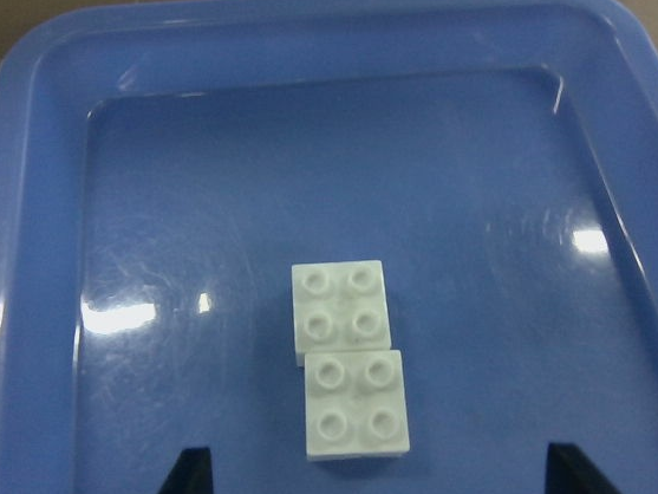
The distance between the lens and point (150,449) is 7.2 in.
The camera depth at point (142,358) is 7.7 in.
Point (365,428) sits 6.6 in from the camera.
Ranking point (63,333) and point (190,119) by depth, the farther comes out as point (190,119).
The camera depth at point (141,112) is 9.6 in.
The camera sees point (110,223) at a depth of 8.6 in.
Measured in 3D, the distance from point (150,449) to point (141,112) is 5.6 in.
The real-world distance between point (190,119) and point (63,333) is approximately 4.1 in.
